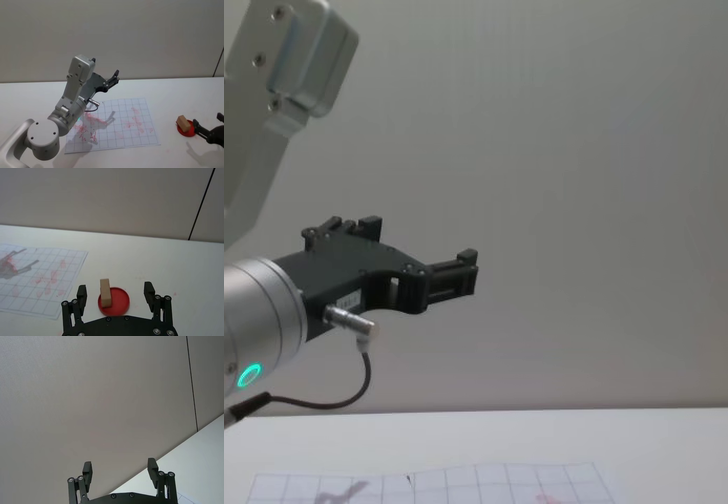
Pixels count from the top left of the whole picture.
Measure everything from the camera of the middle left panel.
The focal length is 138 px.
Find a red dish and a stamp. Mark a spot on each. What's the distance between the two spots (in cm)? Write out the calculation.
Red dish: at (120, 302), depth ≈ 27.6 cm
Stamp: at (105, 292), depth ≈ 26.0 cm
Offset in the image plane ≈ 3.9 cm
Depth offset = 27.6 - 26.0 = 1.6 cm
Straight-line distance = sqrt(offset in the image plane^2 + depth offset^2) = sqrt(3.9^2 + 1.6^2) = 4.2 cm
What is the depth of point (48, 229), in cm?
50.4
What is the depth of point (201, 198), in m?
0.378
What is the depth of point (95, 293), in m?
0.300
